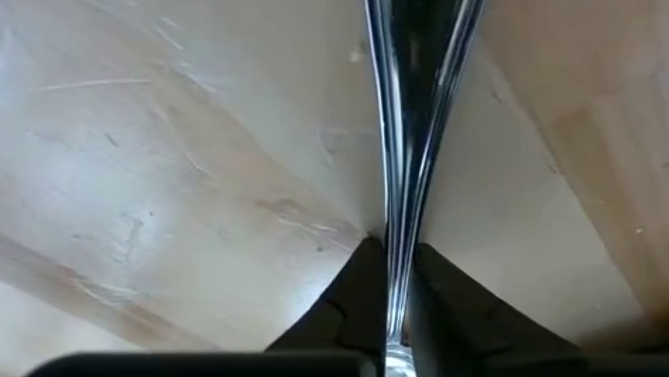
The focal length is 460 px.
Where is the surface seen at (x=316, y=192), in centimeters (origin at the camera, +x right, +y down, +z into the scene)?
(-0.4, 0.1, 9.7)

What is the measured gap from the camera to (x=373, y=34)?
0.073 meters

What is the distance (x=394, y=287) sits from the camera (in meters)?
0.101

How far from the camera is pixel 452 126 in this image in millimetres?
84

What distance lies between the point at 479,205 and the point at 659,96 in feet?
0.127

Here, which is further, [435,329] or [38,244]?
[38,244]

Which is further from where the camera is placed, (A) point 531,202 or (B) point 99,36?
(A) point 531,202

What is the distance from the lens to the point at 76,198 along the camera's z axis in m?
0.101

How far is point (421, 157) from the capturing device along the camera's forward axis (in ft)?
0.292

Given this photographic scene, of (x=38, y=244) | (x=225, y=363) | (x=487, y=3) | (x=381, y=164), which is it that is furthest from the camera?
(x=38, y=244)

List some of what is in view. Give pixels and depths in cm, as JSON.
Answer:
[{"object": "shiny metal utensil", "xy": [415, 54], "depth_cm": 7.5}]

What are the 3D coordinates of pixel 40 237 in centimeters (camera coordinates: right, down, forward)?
(-6.9, 1.2, 11.1)

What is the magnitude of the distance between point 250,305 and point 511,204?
2.88 inches

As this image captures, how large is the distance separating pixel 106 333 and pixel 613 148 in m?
0.143

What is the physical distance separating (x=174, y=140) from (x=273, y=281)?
0.046 meters

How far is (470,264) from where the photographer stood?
0.366 ft

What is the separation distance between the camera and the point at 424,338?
0.084m

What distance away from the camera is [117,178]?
0.097 meters
